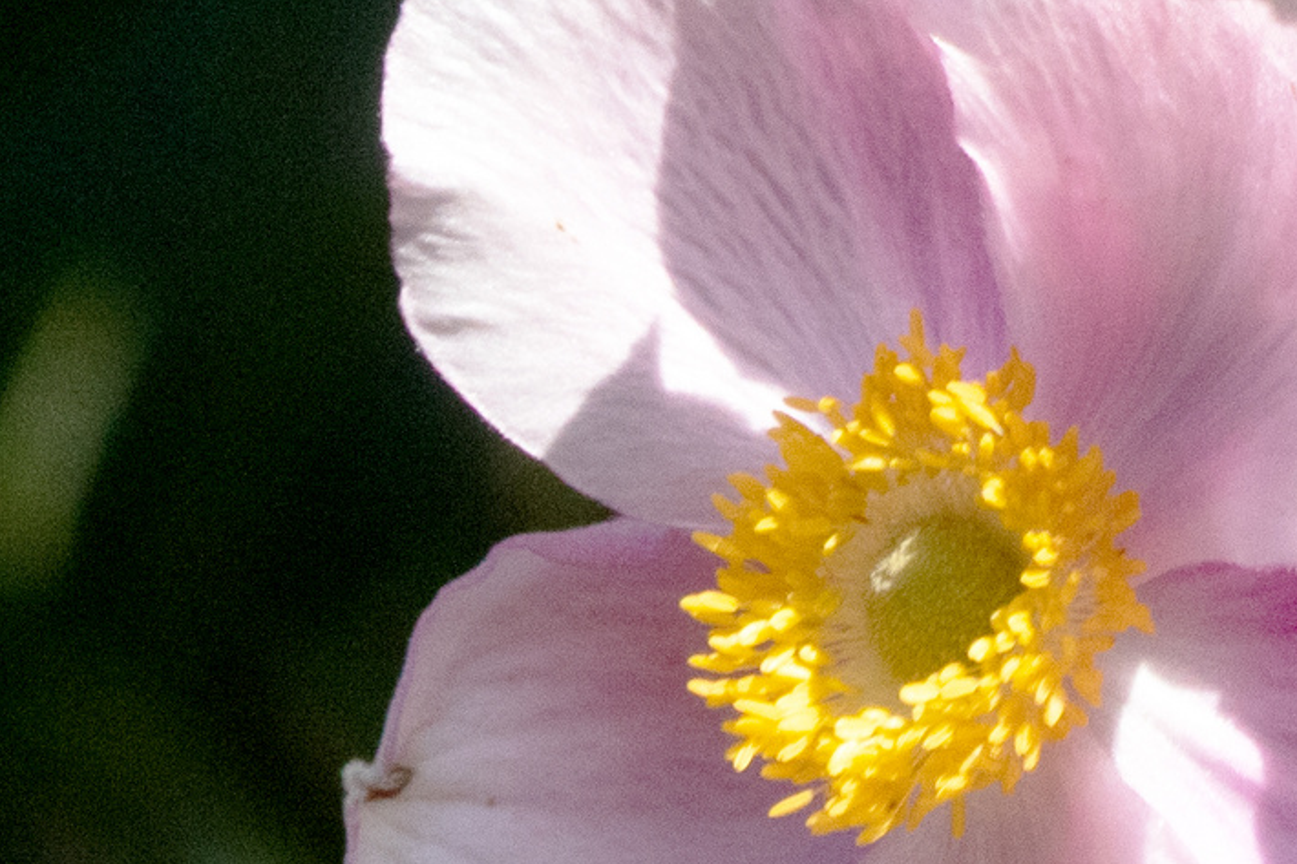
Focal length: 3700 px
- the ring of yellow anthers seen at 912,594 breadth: 2.0 cm
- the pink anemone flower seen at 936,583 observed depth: 15.0 cm
